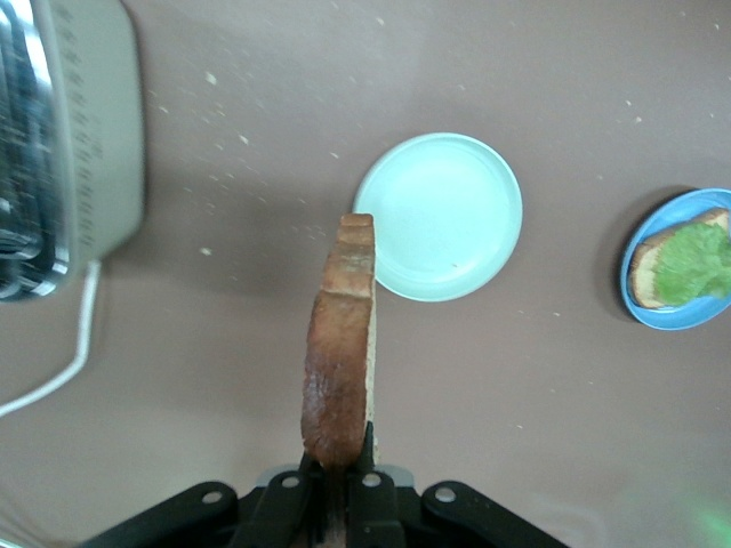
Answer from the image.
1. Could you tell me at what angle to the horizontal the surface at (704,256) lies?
9 degrees
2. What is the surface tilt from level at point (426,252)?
2 degrees
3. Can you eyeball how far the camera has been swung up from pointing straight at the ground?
22 degrees
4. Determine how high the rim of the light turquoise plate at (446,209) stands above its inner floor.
1.2 centimetres
